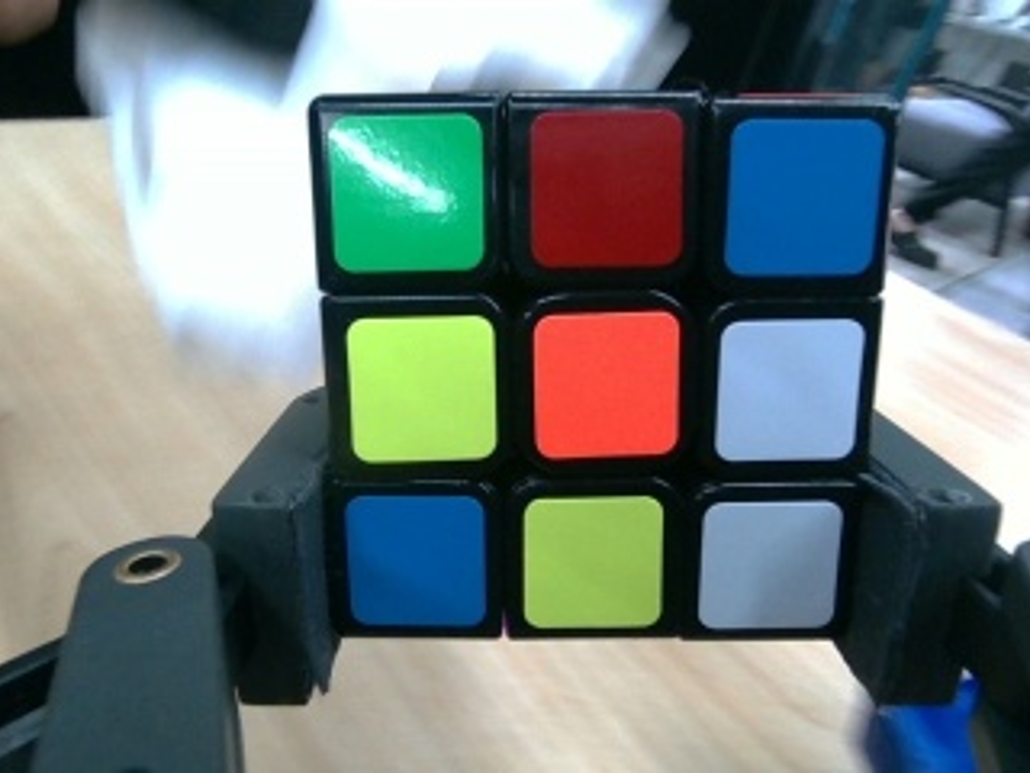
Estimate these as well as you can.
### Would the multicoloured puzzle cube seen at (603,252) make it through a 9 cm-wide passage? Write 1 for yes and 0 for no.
1

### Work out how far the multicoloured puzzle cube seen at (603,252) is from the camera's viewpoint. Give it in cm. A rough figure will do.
7 cm

